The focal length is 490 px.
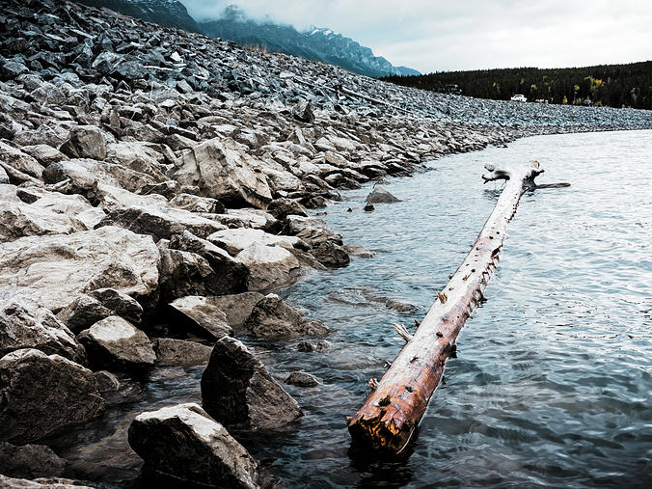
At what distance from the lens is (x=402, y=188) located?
55.3 ft

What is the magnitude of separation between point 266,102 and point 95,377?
21473 millimetres

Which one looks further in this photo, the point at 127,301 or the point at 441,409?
the point at 127,301

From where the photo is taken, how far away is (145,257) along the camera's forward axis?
598 cm

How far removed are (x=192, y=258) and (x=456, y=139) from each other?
95.0 ft

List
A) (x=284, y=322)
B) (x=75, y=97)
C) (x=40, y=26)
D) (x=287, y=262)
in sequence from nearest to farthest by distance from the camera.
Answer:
(x=284, y=322) < (x=287, y=262) < (x=75, y=97) < (x=40, y=26)

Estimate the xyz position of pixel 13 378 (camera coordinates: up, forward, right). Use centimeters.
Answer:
(-98, 357, -228)

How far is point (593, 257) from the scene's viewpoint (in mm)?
8322

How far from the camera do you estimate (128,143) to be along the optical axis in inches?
499

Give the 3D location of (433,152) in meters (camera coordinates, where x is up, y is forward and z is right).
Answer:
(5.01, 27.02, 5.86)

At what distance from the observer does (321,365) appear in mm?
4965

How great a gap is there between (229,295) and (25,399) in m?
3.17

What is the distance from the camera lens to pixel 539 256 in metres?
8.67

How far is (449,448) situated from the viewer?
364cm

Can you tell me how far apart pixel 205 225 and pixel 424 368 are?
4.62m

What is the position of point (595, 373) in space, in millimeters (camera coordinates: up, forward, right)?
(-1195, 4598, 2492)

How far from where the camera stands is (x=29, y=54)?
2047cm

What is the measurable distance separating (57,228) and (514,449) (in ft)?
19.9

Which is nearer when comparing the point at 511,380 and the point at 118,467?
the point at 118,467

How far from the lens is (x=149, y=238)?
20.9 feet

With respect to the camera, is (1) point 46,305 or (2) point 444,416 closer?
(2) point 444,416

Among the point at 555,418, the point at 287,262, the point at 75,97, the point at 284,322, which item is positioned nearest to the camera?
the point at 555,418

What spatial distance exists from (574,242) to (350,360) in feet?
20.6
